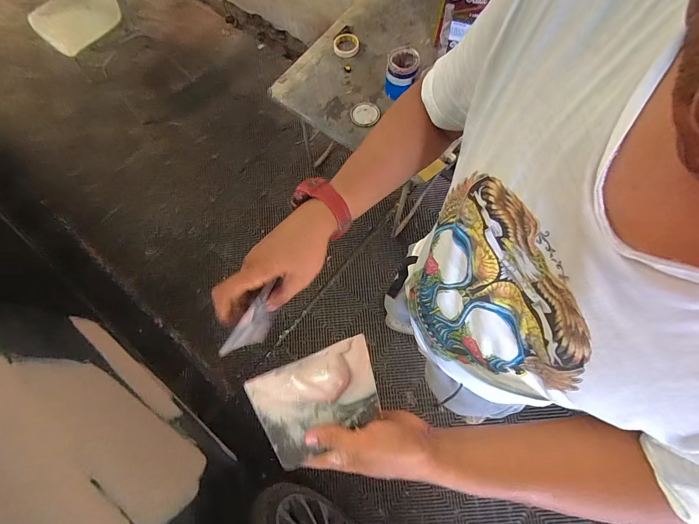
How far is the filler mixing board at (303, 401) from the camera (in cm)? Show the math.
Endpoints: (261, 427), (375, 379)
Physical span: about 13.9 cm
Apparent span = sqrt((375 - 261)^2 + (427 - 379)^2) = 124 px
Focal length: about 310 px
Distance from the camera = focal length * physical span / apparent span = 310 * 13.9 / 124 = 34.8 cm
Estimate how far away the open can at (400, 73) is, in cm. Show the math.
Endpoints: (402, 47), (395, 100)
Physical span: about 18.2 cm
Apparent span = sqrt((402 - 395)^2 + (100 - 47)^2) = 53 px
Distance from the camera = focal length * physical span / apparent span = 310 * 18.2 / 53 = 106.5 cm
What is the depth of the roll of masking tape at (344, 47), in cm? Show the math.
Endpoints: (332, 45), (359, 45)
Physical span: about 10.2 cm
Apparent span = 359 - 332 = 27 px
Distance from the camera = focal length * physical span / apparent span = 310 * 10.2 / 27 = 117.1 cm
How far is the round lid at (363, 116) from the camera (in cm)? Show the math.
Endpoints: (349, 115), (380, 115)
Physical span: about 10.9 cm
Apparent span = 380 - 349 = 31 px
Distance from the camera = focal length * physical span / apparent span = 310 * 10.9 / 31 = 109.0 cm
